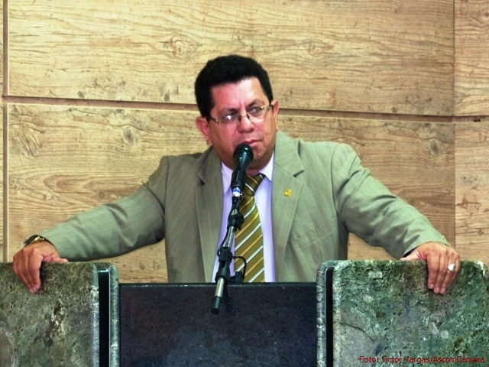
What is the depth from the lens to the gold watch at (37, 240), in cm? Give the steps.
Edges: (24, 245), (47, 240)
Actual span across the line of sight ≈ 5.5 cm
Span in pixels = √((47 − 24)² + (245 − 240)²) = 24 px
Focal length ≈ 5090 px
Distance from the camera = focal length × actual span ÷ span in pixels = 5090 × 5.5 ÷ 24 = 1166.5 cm
